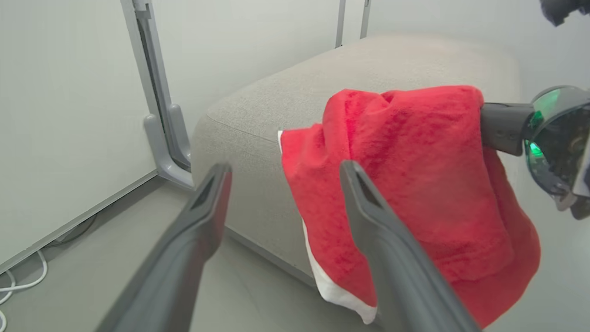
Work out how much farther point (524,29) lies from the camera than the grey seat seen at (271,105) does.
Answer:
19.9 inches.
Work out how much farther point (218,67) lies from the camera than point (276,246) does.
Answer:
14.6 inches.
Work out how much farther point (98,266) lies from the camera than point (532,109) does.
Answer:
20.2 inches.
